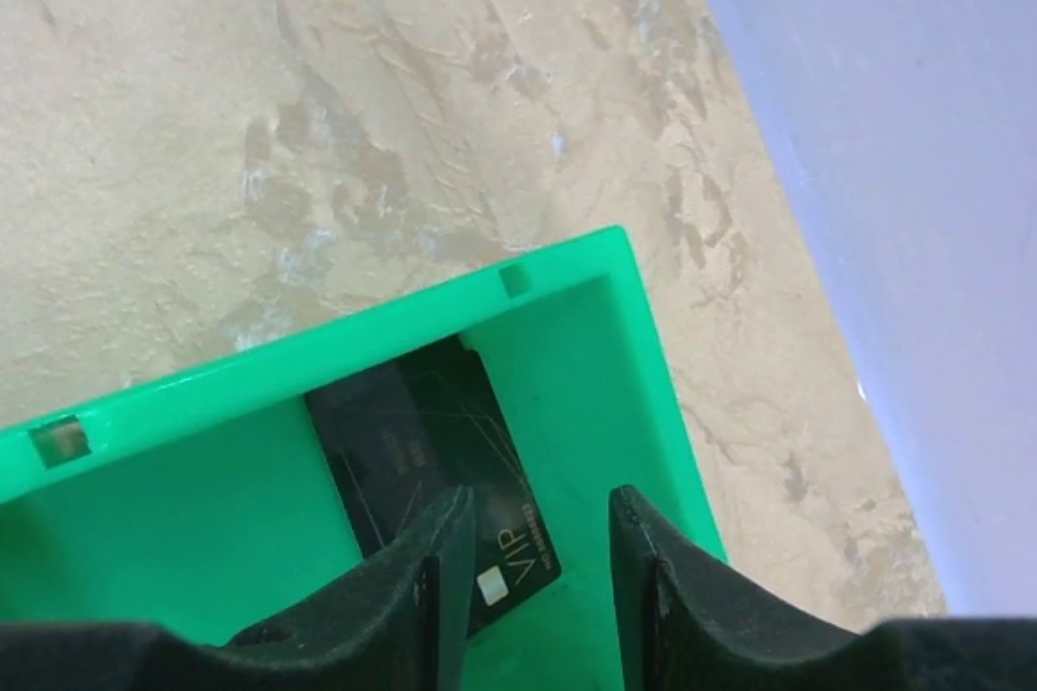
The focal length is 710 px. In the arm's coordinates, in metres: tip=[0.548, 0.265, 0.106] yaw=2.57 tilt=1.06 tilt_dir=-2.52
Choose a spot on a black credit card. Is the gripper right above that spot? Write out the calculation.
Black credit card: at (418, 447)
Spot straight below the gripper: (400, 488)
Offset right in the image: about 0.006 m
Offset up in the image: about 0.012 m
Image right, in the arm's axes = (cos(yaw), sin(yaw)) = (cos(2.57), sin(2.57)) = (-0.841, 0.541)
Image up, in the arm's axes = (-sin(yaw), cos(yaw)) = (-0.541, -0.841)
Move = offset right * image right + offset up * image up = 0.006 * (-0.841, 0.541) + 0.012 * (-0.541, -0.841) = (-0.012, -0.007) m
Target = tip + move = (0.548, 0.265) + (-0.012, -0.007) = (0.536, 0.258) m
Distance to move = sqrt((-0.012)^2 + (-0.007)^2) = 0.014 m
Lined up (within 0.02 m)? 0.014 < 0.02, so yes
